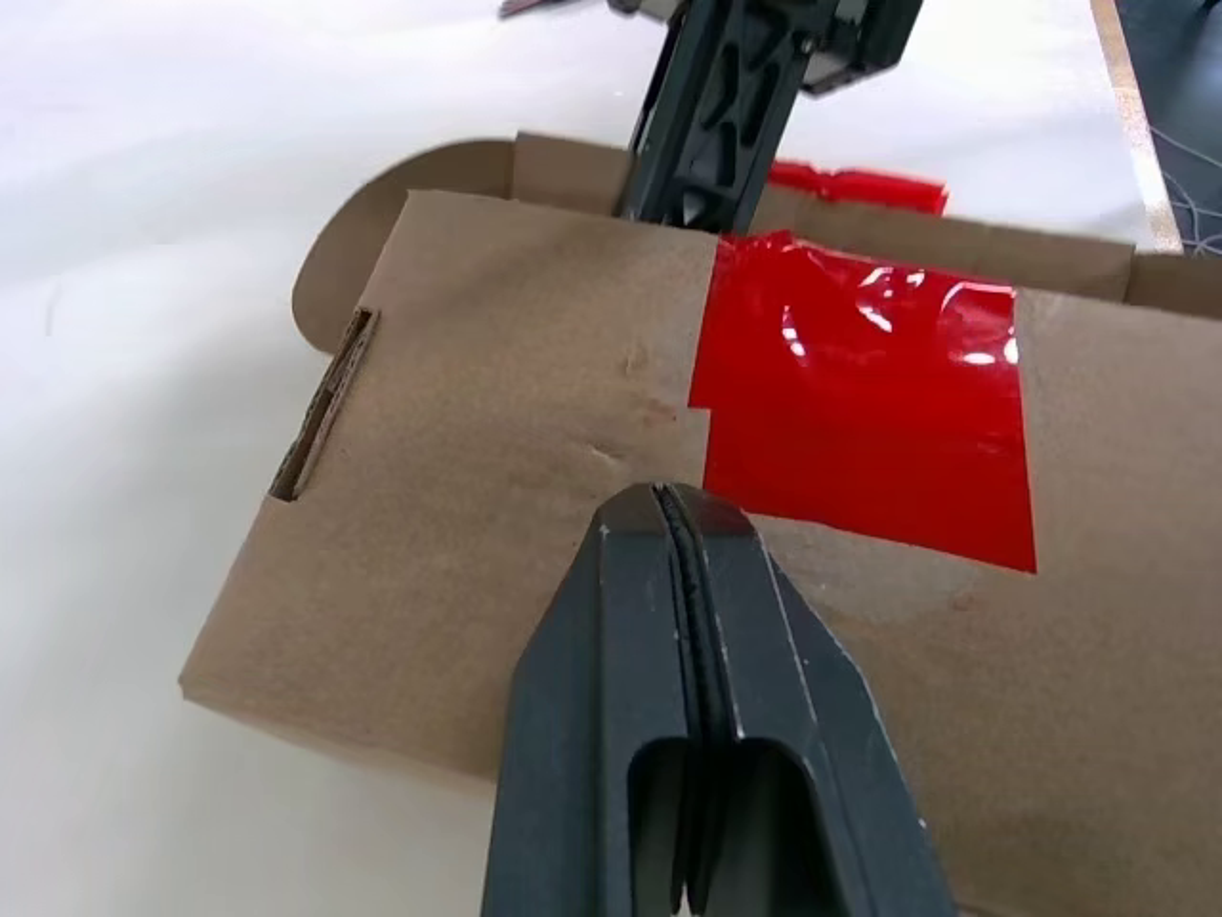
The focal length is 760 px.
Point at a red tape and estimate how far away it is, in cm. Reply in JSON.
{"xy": [854, 381], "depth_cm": 11.4}
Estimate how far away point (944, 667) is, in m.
0.09
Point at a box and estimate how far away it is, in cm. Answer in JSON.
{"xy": [506, 381], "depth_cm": 11.4}
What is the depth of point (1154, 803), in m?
0.08
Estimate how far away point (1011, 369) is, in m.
0.11
